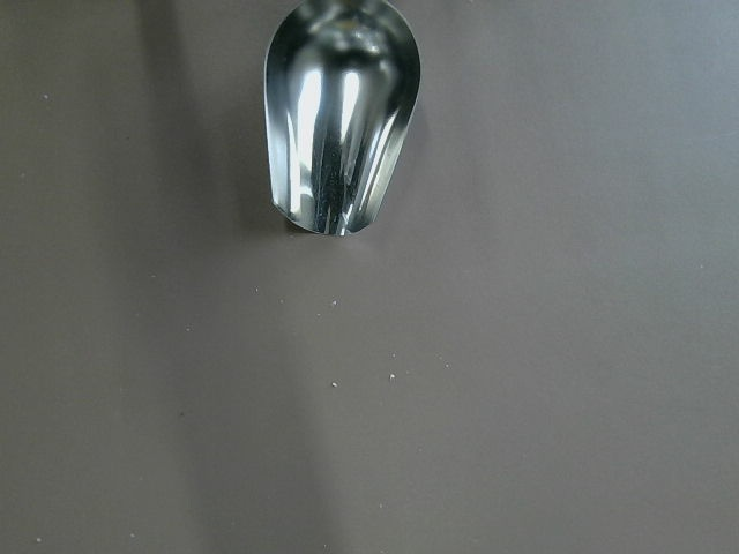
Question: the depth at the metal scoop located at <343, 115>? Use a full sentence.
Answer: The metal scoop located at <343, 115> is at a depth of 33.8 centimeters.

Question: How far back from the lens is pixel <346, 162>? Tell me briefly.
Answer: Measured from the camera, pixel <346, 162> is 34.3 centimeters away.

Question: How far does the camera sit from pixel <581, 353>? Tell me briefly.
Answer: Measured from the camera, pixel <581, 353> is 36.1 centimeters away.

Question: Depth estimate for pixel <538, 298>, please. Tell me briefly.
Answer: Pixel <538, 298> lies at roughly 36.2 centimeters from the camera.

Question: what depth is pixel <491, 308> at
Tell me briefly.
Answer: Pixel <491, 308> sits 36.2 centimeters from the camera.

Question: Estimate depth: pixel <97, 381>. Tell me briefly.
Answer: The picture puts pixel <97, 381> at a depth of 36.6 centimeters.

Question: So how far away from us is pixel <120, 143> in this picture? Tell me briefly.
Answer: The camera's distance to pixel <120, 143> comes out to 36.8 centimeters.

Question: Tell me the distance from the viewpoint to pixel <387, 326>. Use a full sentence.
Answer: In this image, the depth of pixel <387, 326> is roughly 36.3 centimeters.

